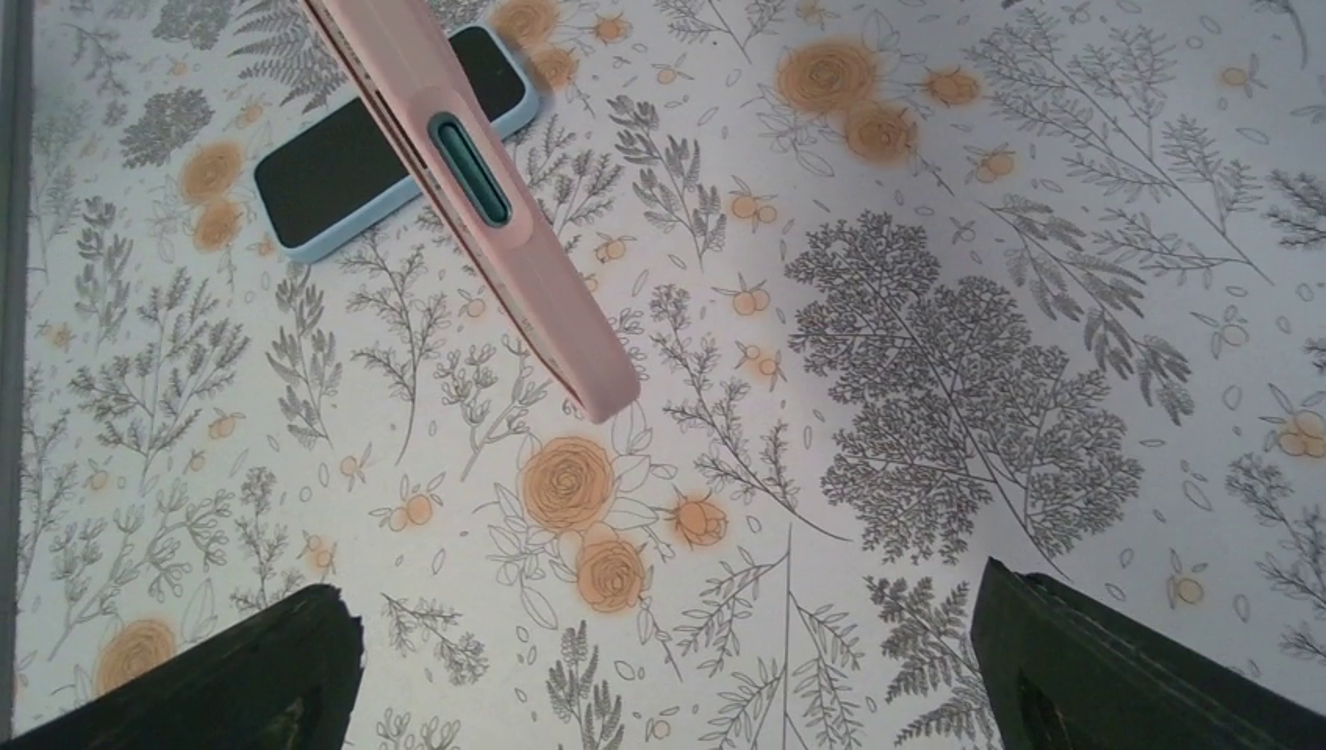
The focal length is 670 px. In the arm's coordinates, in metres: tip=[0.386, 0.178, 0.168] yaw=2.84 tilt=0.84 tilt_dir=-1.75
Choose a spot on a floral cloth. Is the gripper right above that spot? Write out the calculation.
Floral cloth: at (937, 219)
Where the gripper would land: (746, 640)
Offset right in the image ≈ 0.087 m
Offset up in the image ≈ 0.162 m
Image right, in the arm's axes = (cos(yaw), sin(yaw)) = (cos(2.84), sin(2.84)) = (-0.955, 0.297)
Image up, in the arm's axes = (-sin(yaw), cos(yaw)) = (-0.297, -0.955)
Move = offset right · image right + offset up · image up = 0.087 · (-0.955, 0.297) + 0.162 · (-0.297, -0.955) = (-0.131, -0.129) m
New position = tip + move = (0.386, 0.178) + (-0.131, -0.129) = (0.255, 0.049) m
Distance to move = √((-0.131)² + (-0.129)²) = 0.184 m
Lined up (within 0.02 m)? 0.184 ≥ 0.02, so no
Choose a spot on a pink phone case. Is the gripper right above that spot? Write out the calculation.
Pink phone case: at (383, 35)
Where the gripper would land: (746, 640)
Offset right in the image ≈ -0.037 m
Offset up in the image ≈ 0.079 m
Image right, in the arm's axes = (cos(yaw), sin(yaw)) = (cos(2.84), sin(2.84)) = (-0.955, 0.297)
Image up, in the arm's axes = (-sin(yaw), cos(yaw)) = (-0.297, -0.955)
Move = offset right · image right + offset up · image up = -0.037 · (-0.955, 0.297) + 0.079 · (-0.297, -0.955) = (0.012, -0.086) m
New position = tip + move = (0.386, 0.178) + (0.012, -0.086) = (0.398, 0.092) m
Distance to move = √(0.012² + (-0.086)²) = 0.087 m
Lined up (within 0.02 m)? 0.087 ≥ 0.02, so no
